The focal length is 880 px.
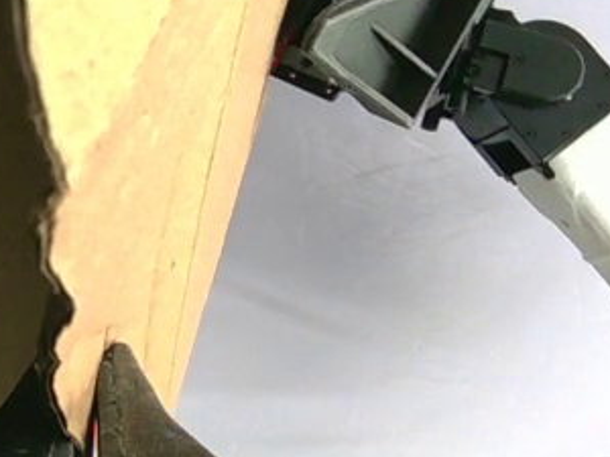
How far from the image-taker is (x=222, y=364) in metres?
0.758

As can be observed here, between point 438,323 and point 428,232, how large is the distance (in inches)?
3.09

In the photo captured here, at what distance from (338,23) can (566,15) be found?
1.357 feet

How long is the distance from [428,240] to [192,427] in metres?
0.256

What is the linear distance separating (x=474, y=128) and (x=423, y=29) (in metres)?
0.136

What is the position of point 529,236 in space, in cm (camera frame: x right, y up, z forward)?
(16.9, -0.7, 74.4)

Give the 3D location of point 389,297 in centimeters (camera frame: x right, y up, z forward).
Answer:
(6.4, -5.7, 75.0)

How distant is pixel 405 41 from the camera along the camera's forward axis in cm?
37.8

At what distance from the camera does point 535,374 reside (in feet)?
2.536

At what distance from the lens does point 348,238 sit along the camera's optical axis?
0.735 metres

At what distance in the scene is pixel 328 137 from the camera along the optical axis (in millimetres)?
711

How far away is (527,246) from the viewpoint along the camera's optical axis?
0.745 meters

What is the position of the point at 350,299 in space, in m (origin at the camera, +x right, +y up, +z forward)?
(0.034, -0.059, 0.749)

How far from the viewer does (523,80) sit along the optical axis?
1.561 feet

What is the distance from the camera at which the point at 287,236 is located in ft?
2.397

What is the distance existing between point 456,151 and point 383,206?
0.068 m

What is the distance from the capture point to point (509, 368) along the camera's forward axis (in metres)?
0.771
